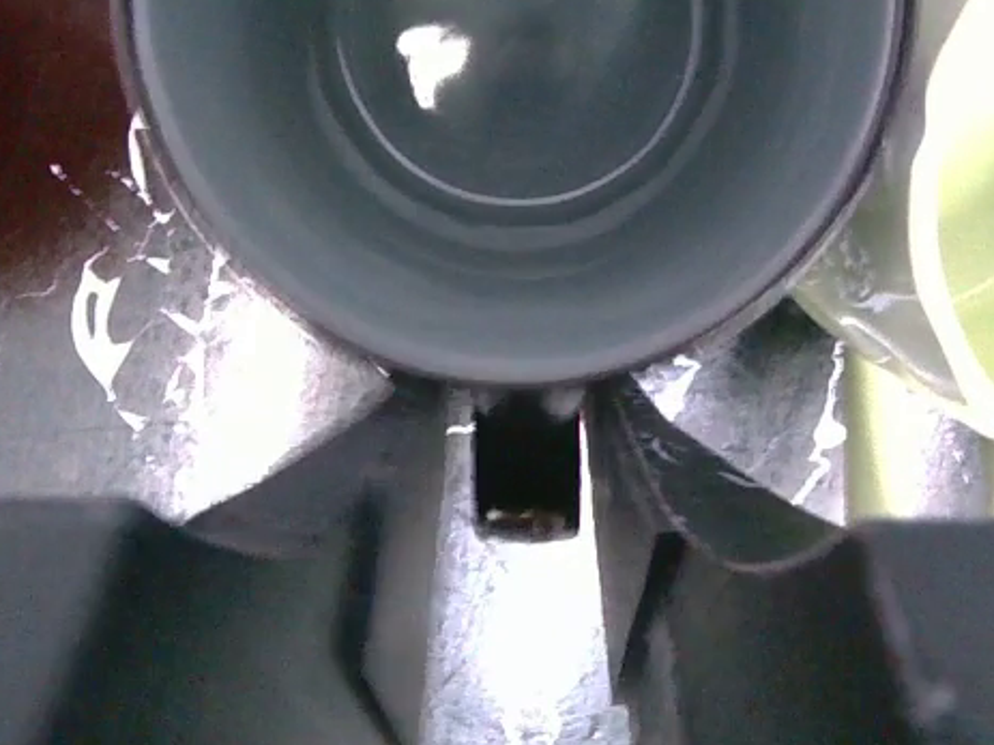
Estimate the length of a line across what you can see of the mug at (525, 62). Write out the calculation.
Actual size ~ 9.2 cm
Opposite edges: (123, 62), (902, 62)
Apparent size = 902 - 123 = 779 px
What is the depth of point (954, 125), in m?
0.187
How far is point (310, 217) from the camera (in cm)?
10.8
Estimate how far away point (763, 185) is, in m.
0.106
